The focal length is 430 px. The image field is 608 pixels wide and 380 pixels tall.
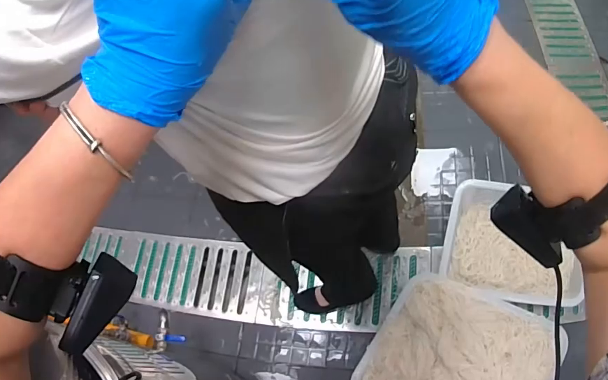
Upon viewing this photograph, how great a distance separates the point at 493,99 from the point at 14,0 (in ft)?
1.131

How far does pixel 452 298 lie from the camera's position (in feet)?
3.821

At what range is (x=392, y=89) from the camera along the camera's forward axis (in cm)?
52.7

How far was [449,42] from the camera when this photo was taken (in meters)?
0.217

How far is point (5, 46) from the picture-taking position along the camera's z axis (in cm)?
25.8

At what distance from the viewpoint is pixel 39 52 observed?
0.255 m

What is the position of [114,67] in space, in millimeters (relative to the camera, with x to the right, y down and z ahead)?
(-96, -60, 197)

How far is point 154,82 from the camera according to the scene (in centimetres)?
20.0

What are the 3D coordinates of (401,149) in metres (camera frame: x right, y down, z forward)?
(0.134, -0.052, 0.581)

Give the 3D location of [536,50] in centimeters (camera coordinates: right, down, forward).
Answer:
(111.6, -60.3, 174.2)

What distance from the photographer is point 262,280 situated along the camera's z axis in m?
1.494

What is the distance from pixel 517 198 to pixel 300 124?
23.6 centimetres

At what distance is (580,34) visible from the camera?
5.350ft

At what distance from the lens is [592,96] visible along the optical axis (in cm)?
152.5
